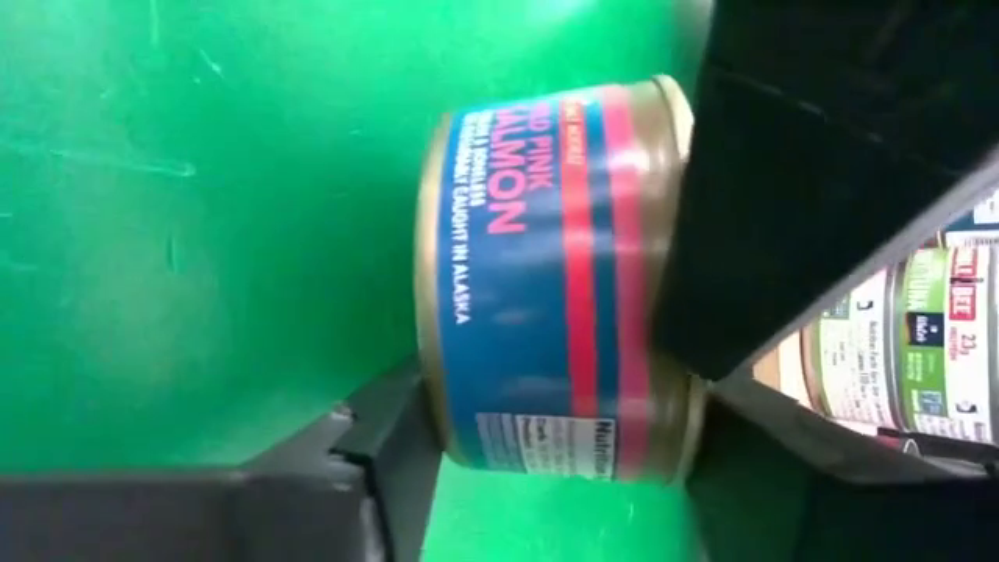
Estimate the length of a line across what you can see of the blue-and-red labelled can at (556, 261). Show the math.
Real size ≈ 6.8 cm
Endpoints: (549, 98), (566, 475)
Size in the image = √((566 - 549)² + (475 - 98)²) = 377 px
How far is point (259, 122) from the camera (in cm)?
11.1
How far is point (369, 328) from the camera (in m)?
0.13
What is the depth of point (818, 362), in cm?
22.4
